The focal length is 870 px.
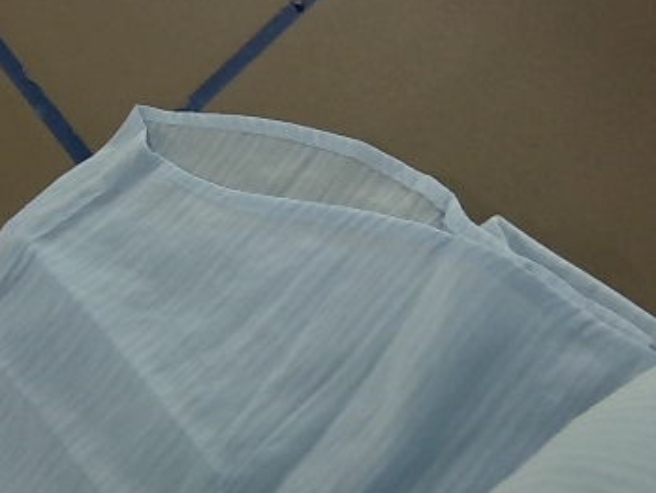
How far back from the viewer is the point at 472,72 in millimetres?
371

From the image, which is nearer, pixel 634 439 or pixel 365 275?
pixel 634 439

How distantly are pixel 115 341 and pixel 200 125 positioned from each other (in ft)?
0.350

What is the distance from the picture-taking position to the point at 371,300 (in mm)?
354

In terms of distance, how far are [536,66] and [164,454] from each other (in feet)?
0.731

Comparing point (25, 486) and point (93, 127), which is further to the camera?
point (93, 127)

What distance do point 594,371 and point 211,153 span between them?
189mm

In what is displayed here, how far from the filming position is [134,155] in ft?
1.338

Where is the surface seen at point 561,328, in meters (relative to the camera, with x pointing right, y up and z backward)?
(0.087, -0.030, -0.330)

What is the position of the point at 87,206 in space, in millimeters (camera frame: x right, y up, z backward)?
(-114, 19, -405)

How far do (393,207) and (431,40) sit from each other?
0.079m

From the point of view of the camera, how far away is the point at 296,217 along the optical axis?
37.4 cm

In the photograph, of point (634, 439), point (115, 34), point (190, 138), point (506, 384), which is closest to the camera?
point (634, 439)

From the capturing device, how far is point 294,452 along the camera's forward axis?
1.129ft

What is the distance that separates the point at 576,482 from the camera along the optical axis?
0.187 metres

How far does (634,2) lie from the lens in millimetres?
358

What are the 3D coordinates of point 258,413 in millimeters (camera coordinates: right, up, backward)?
(-28, -67, -353)

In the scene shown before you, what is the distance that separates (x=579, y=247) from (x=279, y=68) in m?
0.158

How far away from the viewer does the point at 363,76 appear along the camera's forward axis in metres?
0.386

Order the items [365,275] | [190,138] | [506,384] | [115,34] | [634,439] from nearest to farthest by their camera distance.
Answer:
1. [634,439]
2. [506,384]
3. [365,275]
4. [190,138]
5. [115,34]

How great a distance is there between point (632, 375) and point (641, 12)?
147 mm

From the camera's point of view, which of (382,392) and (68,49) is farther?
(68,49)

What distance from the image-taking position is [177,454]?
1.178ft
